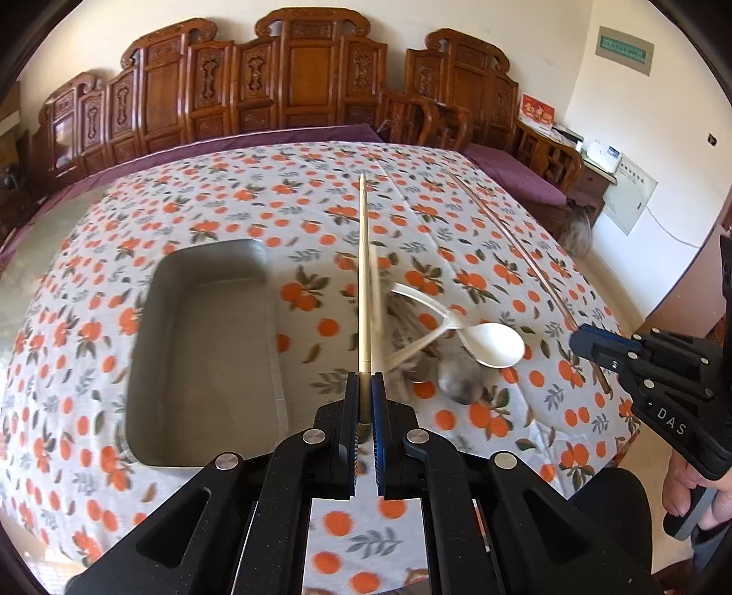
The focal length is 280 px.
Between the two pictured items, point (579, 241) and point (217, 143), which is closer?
point (217, 143)

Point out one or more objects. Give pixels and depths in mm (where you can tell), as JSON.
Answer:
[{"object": "tray", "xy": [201, 347], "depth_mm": 233}, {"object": "light bamboo chopstick", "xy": [363, 275]}]

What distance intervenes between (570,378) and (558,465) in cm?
11.0

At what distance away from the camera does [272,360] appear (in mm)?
237

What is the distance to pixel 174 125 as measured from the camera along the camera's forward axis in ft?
2.799

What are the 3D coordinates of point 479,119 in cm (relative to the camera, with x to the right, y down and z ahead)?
(61.5, -103.7, 117.3)

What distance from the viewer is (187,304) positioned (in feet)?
0.855

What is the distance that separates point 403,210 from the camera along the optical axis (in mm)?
424

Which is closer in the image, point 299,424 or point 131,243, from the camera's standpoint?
point 299,424

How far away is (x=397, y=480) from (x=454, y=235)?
0.390 meters

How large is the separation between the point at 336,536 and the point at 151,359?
20.6 centimetres

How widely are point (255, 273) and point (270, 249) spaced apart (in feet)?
0.188

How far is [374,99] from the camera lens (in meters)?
1.040

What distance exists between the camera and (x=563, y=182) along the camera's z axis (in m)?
1.011

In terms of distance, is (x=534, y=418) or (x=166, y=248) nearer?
(x=534, y=418)

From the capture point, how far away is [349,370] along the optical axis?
242mm

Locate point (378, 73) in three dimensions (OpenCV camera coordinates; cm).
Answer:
(6.0, -110.0, 95.9)

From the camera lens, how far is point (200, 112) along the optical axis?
864 millimetres
